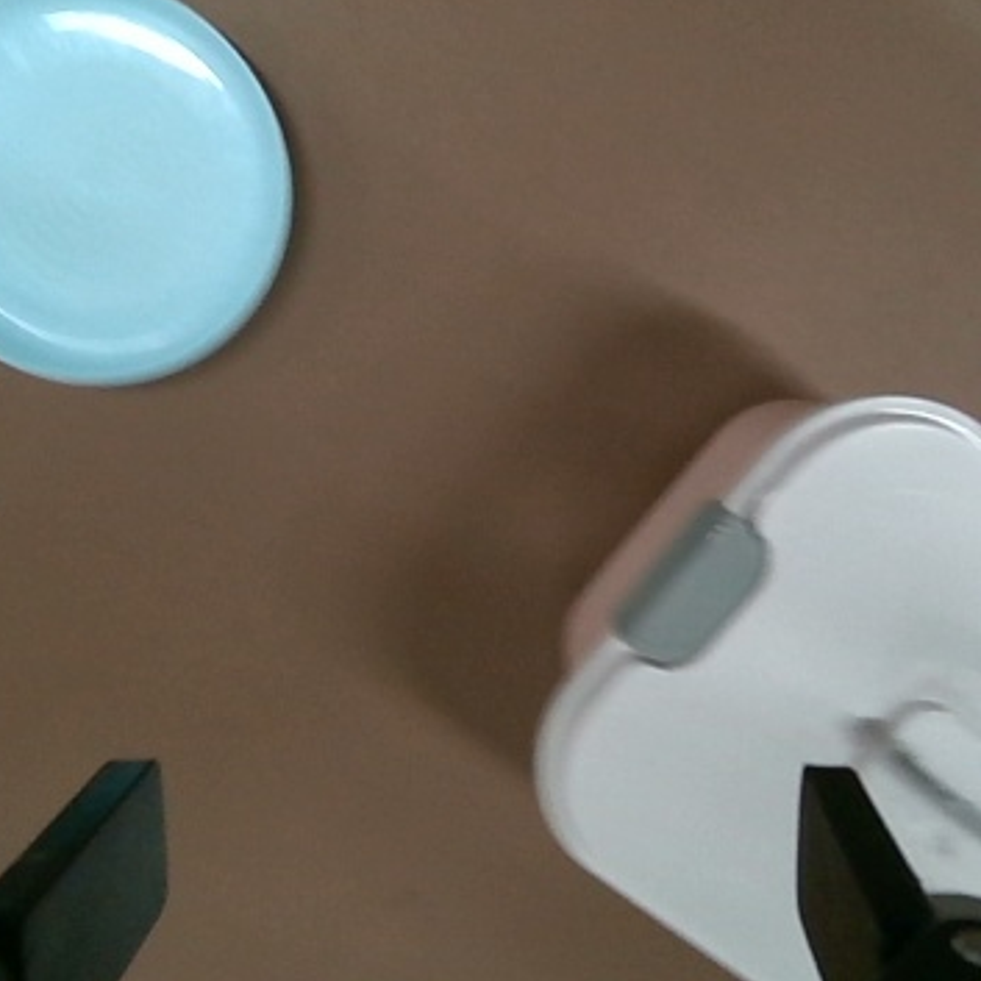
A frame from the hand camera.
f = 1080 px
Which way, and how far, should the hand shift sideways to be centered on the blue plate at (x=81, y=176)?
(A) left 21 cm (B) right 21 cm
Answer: A
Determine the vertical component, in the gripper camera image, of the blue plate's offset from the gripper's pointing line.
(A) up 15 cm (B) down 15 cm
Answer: A
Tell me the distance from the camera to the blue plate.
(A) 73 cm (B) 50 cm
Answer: B
